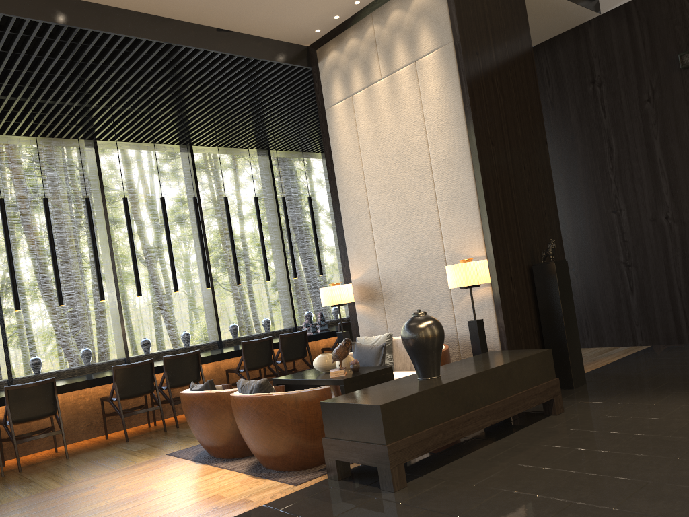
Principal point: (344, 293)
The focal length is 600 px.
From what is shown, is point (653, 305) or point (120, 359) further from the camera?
point (120, 359)

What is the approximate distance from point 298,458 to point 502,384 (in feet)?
5.09

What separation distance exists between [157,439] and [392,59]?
4.64m

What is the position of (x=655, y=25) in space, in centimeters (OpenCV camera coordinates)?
(365, -315, 699)

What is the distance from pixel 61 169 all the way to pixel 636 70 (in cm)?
1903

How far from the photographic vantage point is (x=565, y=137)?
7967 mm

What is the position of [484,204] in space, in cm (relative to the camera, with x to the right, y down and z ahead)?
(129, -82, 546)

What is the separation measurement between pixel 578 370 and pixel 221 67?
4965 millimetres

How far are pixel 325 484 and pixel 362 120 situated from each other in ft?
13.7

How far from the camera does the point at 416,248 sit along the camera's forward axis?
6164 millimetres

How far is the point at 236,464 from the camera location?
4.71 m

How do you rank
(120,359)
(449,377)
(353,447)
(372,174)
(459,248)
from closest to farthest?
(353,447) < (449,377) < (459,248) < (372,174) < (120,359)

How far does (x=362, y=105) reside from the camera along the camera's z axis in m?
6.53

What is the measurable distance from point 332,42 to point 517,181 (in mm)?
2714

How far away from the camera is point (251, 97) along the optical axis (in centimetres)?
777

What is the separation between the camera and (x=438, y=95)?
5740 mm

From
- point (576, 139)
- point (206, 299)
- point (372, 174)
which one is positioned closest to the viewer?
point (372, 174)

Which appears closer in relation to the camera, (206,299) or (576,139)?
(576,139)

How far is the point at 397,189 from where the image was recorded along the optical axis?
20.6 ft

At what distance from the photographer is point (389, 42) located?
20.1 ft

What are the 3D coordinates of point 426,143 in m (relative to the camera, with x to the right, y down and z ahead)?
(0.82, -1.50, 5.91)

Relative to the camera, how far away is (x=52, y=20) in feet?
17.0

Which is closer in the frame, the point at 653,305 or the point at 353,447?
the point at 353,447
